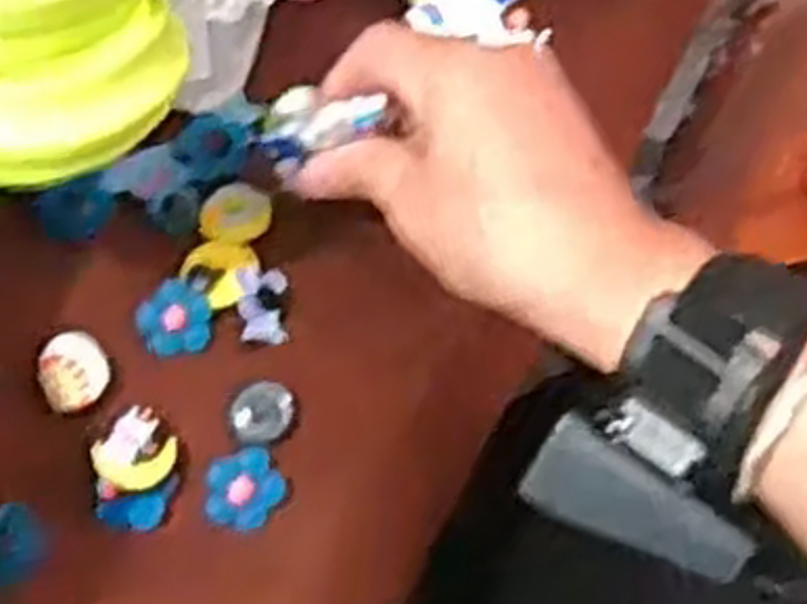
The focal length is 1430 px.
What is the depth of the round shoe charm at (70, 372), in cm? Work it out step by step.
Edges: (74, 329), (74, 416)
True span ≈ 2.8 cm
Span in the image = 416 - 329 = 87 px
Depth = focal length * true span / span in the image = 1430 * 2.8 / 87 = 46.0 cm
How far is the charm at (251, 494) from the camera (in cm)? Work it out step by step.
Edges: (204, 489), (289, 489)
True span ≈ 2.7 cm
Span in the image = 289 - 204 = 85 px
Depth = focal length * true span / span in the image = 1430 * 2.7 / 85 = 45.4 cm
